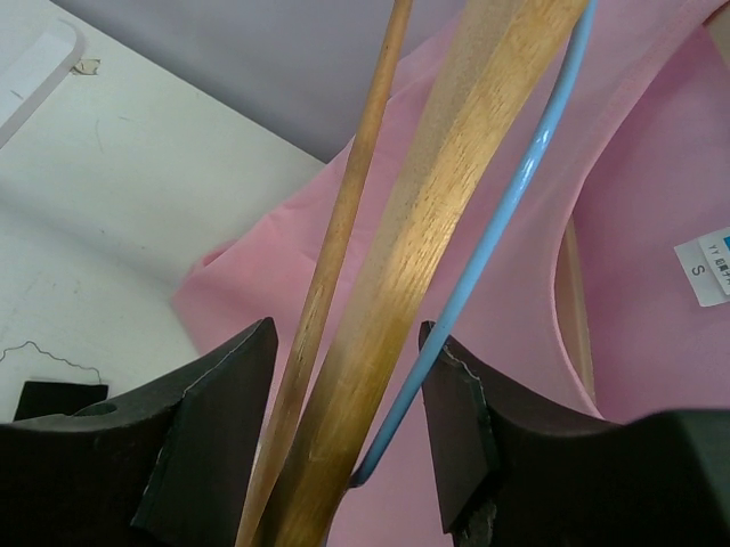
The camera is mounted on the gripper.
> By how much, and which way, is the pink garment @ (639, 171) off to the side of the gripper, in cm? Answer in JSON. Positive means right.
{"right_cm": 12.5}
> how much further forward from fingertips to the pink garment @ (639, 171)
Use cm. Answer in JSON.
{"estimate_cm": 7.7}
